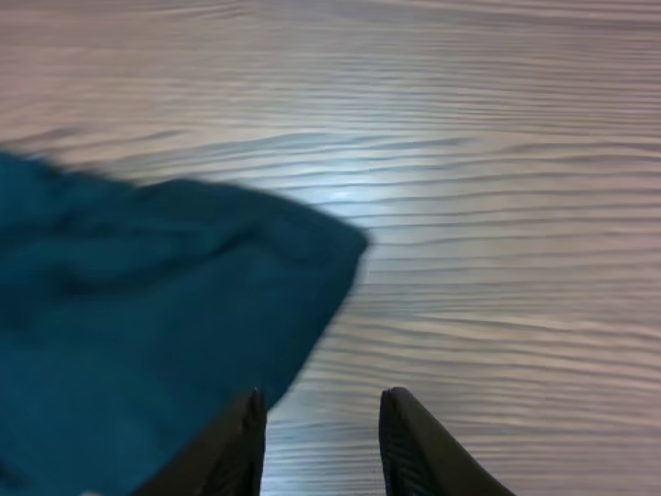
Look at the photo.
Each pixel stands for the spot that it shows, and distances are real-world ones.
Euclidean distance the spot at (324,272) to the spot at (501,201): 0.129 metres.
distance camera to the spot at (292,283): 0.293 metres.
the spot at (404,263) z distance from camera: 0.301 metres.
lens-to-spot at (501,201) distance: 0.303 metres.
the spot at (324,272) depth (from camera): 0.296 metres.
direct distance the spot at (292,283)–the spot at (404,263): 0.076 metres.
